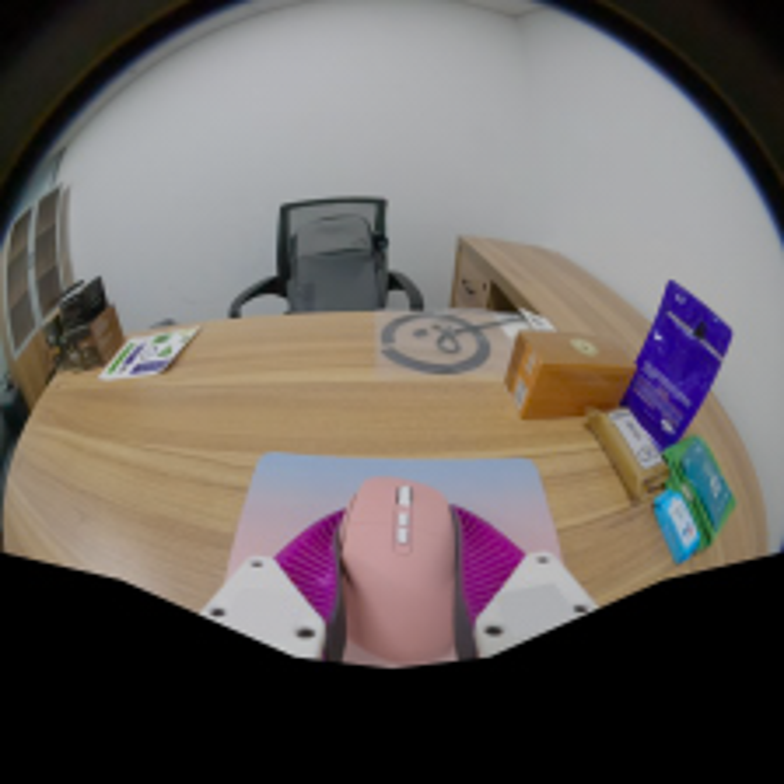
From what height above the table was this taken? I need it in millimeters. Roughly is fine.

The camera is at 238 mm.

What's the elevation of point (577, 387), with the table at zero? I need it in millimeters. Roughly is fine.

It's 49 mm up.

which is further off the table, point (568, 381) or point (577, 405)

It's point (568, 381).

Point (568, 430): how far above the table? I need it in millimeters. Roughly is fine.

Its height is 0 mm.

